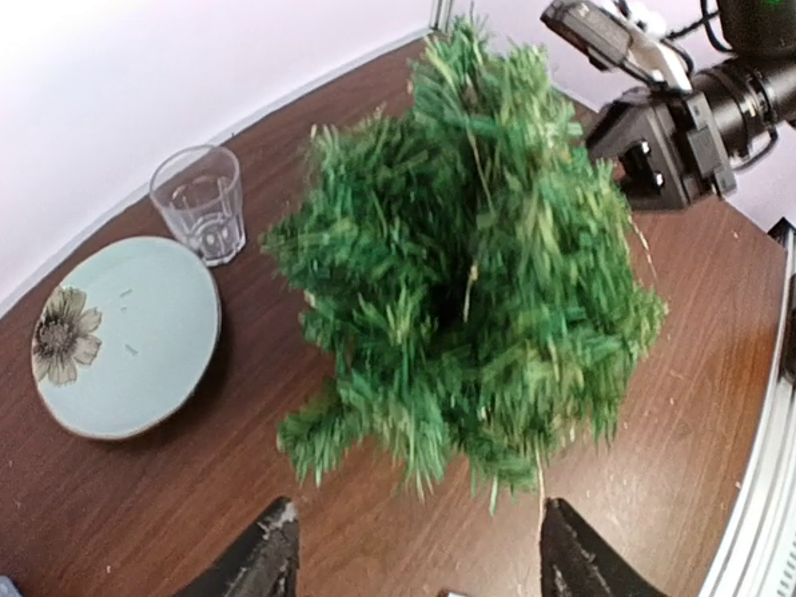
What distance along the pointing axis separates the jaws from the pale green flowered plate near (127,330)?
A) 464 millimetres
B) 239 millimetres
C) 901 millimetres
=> B
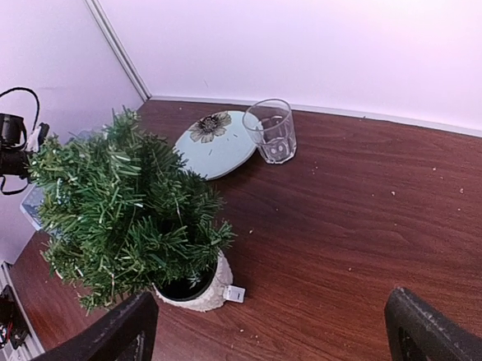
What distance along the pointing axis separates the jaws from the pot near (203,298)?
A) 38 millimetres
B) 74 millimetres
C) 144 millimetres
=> C
